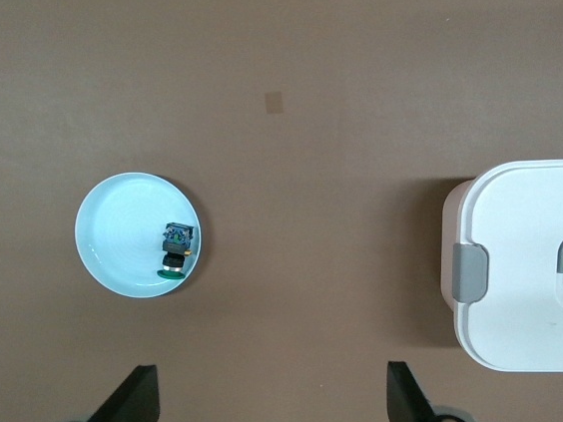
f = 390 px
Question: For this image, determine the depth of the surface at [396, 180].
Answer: about 54.9 centimetres

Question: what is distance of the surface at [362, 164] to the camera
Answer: about 55.0 centimetres

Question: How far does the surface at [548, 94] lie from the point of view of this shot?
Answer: about 52.3 centimetres

